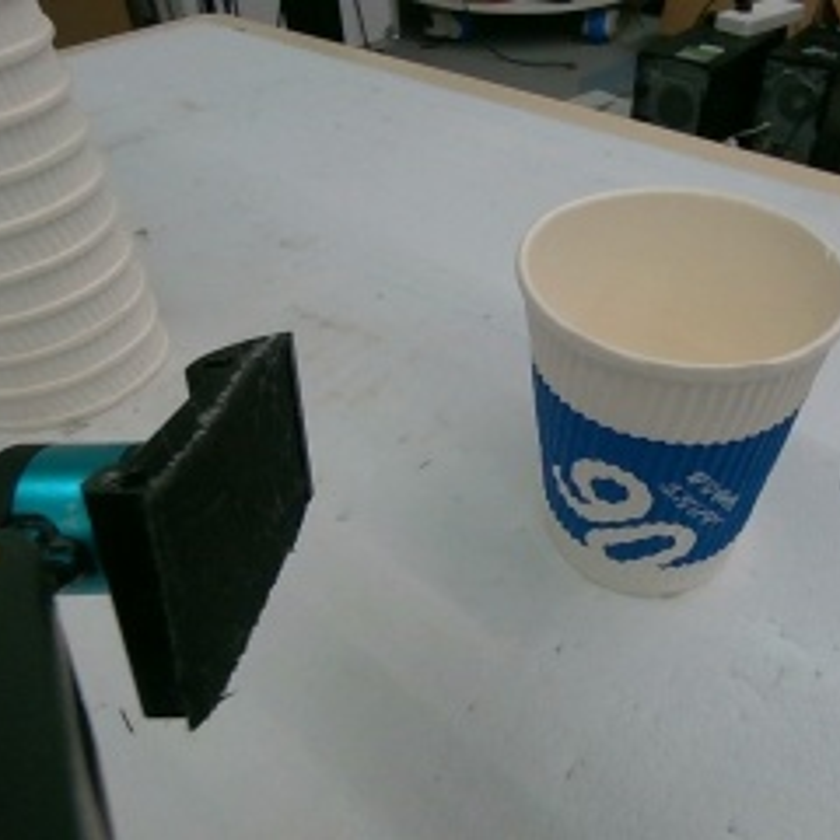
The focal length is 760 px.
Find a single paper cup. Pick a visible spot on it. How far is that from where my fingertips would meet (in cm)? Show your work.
Where the fingertips would meet: at (577, 463), depth ≈ 11.2 cm
Single paper cup: at (684, 397), depth ≈ 15.4 cm
Forward = object depth - fingertip depth = 15.4 - 11.2 = 4.2 cm
Right of the fingertips ≈ 2.5 cm
Down from the fingertips ≈ -1.1 cm
Straight-line distance = √(forward² + right² + down²) = √(4.2² + 2.5² + (-1.1)²) = 5.0 cm
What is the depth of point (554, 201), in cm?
39.8
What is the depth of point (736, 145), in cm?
170.2
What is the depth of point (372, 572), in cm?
22.3
